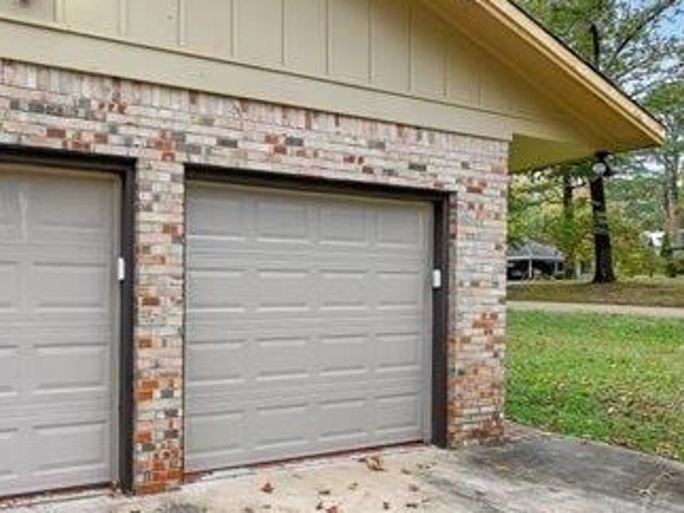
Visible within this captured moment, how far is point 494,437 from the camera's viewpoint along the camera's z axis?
20.5 ft

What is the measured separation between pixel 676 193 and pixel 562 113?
46.8 m

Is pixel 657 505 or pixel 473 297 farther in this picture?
pixel 473 297

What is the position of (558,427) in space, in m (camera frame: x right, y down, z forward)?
(2.09, 1.73, 7.11)

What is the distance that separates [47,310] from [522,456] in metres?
4.06

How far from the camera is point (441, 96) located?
5.90 meters

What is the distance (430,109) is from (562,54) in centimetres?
115

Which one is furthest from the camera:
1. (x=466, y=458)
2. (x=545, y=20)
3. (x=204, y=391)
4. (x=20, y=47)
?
(x=545, y=20)

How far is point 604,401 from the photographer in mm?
8481

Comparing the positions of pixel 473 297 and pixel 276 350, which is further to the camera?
pixel 473 297

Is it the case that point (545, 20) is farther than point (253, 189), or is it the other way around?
point (545, 20)

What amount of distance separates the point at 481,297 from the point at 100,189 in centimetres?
348

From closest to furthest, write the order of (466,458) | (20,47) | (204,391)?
(20,47), (204,391), (466,458)

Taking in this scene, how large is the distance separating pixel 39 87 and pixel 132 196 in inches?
34.9

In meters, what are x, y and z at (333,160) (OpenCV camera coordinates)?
(-0.11, -0.74, 5.25)

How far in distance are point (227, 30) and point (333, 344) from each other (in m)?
2.54

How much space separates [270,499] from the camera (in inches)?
172

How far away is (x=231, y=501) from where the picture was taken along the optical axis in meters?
4.25

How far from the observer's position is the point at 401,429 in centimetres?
590

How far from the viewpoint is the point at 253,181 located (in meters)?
4.95

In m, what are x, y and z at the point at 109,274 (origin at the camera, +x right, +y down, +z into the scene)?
(-1.60, 0.12, 4.30)

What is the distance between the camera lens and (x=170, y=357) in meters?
4.36

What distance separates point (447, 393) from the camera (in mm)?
5949
